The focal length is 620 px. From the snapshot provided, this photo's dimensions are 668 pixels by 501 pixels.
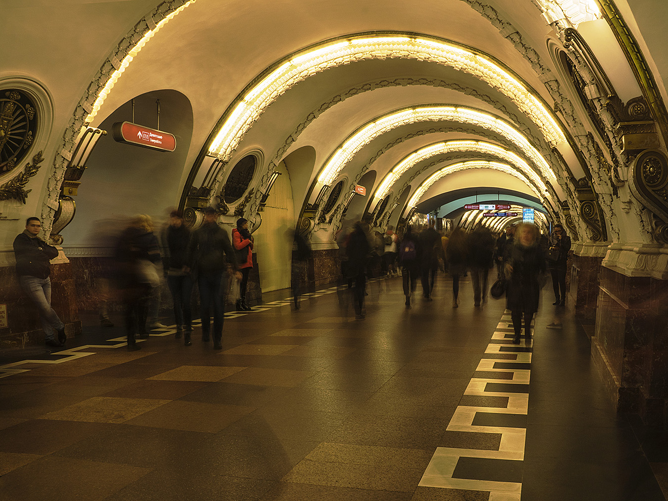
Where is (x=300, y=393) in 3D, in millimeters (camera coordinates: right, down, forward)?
(-266, 1153, 4967)

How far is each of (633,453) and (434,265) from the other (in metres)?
8.88

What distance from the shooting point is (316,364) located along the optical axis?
613 centimetres

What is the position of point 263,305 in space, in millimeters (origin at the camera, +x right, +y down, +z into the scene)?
(-1384, 1076, 12099)

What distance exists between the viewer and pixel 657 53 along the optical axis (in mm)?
3937

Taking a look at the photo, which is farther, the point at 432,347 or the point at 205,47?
the point at 205,47

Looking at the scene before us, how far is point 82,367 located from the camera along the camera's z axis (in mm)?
6131

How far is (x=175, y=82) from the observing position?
9.90 meters

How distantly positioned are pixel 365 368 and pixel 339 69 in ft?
27.6

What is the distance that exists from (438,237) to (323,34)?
459 cm

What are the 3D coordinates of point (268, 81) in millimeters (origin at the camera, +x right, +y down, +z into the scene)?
(-1251, -3252, 11862)

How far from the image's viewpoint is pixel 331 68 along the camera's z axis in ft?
39.7

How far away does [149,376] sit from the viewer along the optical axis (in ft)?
18.6

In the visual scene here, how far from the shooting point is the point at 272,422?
418 cm

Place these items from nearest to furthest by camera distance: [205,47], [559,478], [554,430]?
[559,478]
[554,430]
[205,47]

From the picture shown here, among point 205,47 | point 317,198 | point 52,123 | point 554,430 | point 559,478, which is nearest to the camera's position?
point 559,478

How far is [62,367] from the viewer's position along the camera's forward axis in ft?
20.2

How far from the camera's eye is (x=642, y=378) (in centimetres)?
440

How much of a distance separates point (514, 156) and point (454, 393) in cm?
1940

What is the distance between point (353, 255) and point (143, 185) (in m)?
4.50

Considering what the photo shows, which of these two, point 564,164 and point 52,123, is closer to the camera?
point 52,123

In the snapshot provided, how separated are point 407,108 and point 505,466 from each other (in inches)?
597

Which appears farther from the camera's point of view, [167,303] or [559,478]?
[167,303]
